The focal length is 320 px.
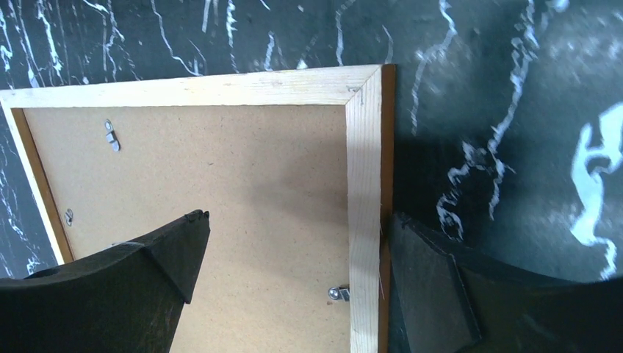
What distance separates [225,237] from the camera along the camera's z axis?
211 millimetres

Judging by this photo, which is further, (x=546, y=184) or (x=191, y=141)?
(x=191, y=141)

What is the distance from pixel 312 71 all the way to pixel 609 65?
105 mm

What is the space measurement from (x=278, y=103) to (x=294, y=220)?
0.064m

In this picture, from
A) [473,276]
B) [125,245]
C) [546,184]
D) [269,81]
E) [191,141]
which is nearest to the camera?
[473,276]

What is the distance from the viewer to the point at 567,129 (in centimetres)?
11.3

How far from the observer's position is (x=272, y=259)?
0.644ft

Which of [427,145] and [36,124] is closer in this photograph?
[427,145]

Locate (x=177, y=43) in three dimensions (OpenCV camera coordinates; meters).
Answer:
(-0.079, -0.080, 0.186)

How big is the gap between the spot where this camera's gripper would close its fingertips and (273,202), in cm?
3.6

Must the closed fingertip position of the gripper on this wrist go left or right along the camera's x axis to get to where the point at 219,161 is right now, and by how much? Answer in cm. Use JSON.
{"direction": "left", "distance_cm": 4.8}

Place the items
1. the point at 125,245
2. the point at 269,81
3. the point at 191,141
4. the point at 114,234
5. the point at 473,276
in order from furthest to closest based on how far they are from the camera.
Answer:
the point at 114,234 > the point at 191,141 > the point at 269,81 > the point at 125,245 > the point at 473,276

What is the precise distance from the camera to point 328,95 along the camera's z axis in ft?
0.470

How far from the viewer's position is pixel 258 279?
20.7cm

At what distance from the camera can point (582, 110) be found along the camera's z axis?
0.109m

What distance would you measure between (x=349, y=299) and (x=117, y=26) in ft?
0.733

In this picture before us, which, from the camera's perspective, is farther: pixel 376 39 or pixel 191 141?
pixel 191 141

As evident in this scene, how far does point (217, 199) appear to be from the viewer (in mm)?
203

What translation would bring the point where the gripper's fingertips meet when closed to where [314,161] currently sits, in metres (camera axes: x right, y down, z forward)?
(0.009, -0.027, 0.012)

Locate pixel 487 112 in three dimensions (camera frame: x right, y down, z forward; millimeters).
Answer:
(68, -26, 123)

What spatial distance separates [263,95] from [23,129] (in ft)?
0.951

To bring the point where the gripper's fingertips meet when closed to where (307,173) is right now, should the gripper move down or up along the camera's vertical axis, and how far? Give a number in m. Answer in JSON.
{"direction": "up", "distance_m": 0.021}

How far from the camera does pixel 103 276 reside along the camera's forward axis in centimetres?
7.4

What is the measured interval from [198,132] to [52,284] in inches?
5.63

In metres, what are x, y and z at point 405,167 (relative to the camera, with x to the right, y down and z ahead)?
(0.043, -0.006, 0.144)

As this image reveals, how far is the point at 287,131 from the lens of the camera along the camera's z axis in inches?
6.43

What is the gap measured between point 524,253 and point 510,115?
0.058 metres
